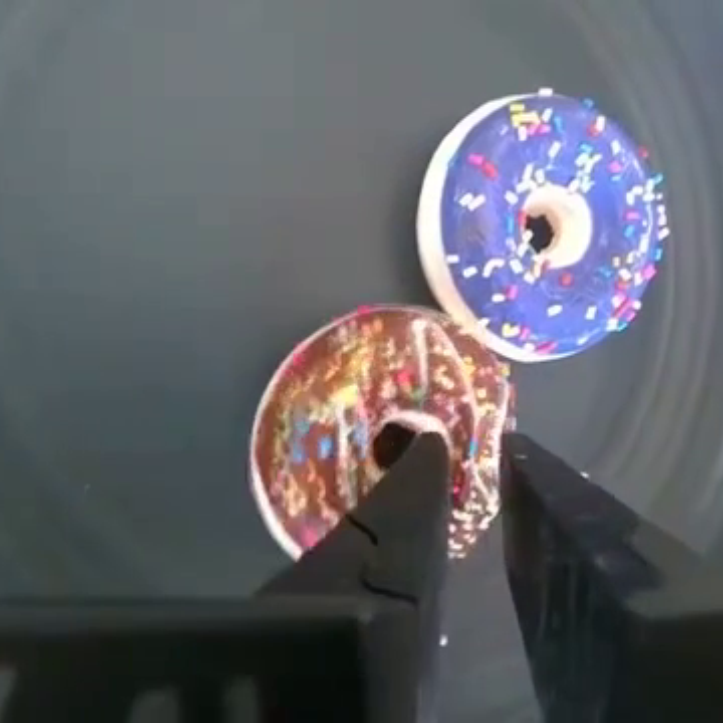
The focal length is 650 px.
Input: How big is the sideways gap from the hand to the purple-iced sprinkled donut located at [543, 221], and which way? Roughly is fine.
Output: 1 cm right
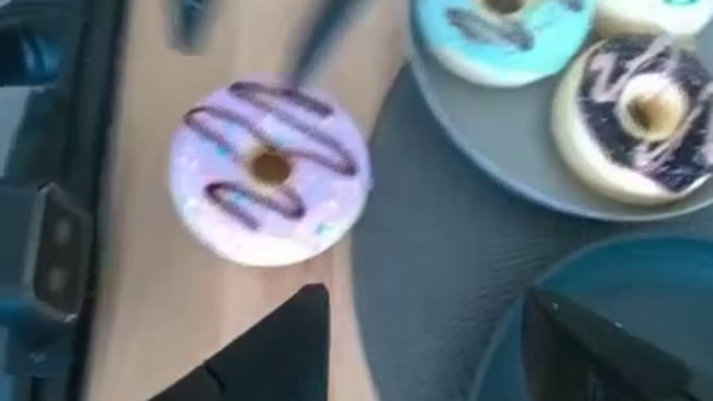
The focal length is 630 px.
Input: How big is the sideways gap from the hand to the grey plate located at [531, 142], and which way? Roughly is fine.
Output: 6 cm right
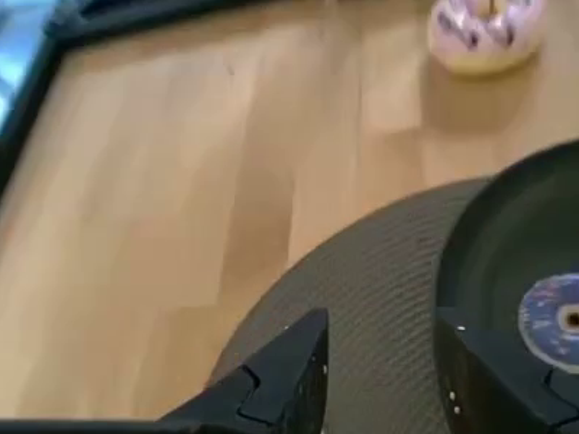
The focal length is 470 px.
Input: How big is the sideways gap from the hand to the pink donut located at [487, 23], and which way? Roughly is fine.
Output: 9 cm right
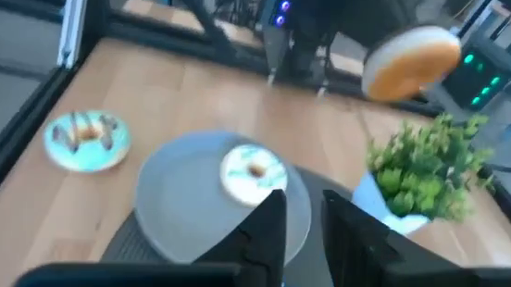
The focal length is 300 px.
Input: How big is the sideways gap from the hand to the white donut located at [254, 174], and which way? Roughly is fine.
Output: 3 cm left
